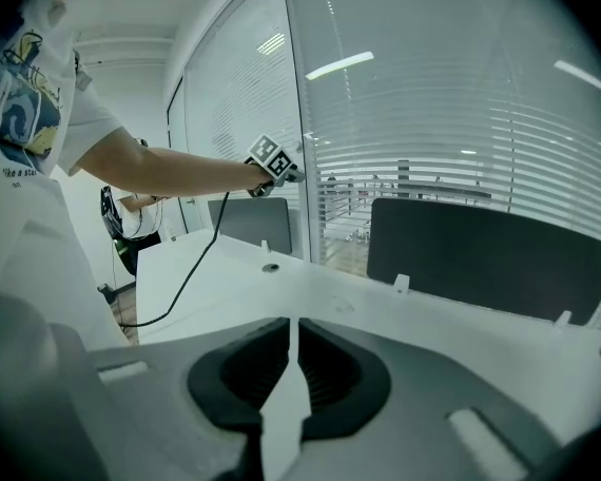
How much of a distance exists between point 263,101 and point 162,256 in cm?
97.0

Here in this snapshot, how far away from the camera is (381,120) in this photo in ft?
1.05

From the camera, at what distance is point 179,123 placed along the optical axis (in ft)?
3.80

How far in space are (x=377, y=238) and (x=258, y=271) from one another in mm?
417

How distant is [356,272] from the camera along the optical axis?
1.632ft

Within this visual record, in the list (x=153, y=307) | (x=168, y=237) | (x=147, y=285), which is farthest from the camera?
(x=168, y=237)

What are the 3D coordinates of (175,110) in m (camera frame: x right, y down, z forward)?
(-1.396, -1.480, 1.191)

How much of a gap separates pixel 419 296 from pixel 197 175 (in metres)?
0.59

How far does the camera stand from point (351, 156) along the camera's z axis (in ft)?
1.32

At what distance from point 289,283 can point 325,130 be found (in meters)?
0.48

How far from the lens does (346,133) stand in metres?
0.39

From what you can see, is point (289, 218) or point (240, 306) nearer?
point (240, 306)

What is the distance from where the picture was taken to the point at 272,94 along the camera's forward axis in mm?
469

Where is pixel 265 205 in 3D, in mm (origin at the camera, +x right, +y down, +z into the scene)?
(-146, -147, 644)

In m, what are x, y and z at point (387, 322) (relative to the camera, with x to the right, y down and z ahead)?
(0.197, 0.184, 0.316)

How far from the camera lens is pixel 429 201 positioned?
29.9 cm

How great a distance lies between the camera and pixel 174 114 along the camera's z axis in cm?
123.5

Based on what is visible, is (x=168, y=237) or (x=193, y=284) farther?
(x=168, y=237)

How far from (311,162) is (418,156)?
1.004ft

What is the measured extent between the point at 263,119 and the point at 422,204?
627mm

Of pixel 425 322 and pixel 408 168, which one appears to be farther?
pixel 408 168

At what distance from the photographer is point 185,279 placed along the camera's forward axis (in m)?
0.54

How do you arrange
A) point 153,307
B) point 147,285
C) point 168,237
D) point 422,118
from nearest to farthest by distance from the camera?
point 422,118 → point 153,307 → point 147,285 → point 168,237
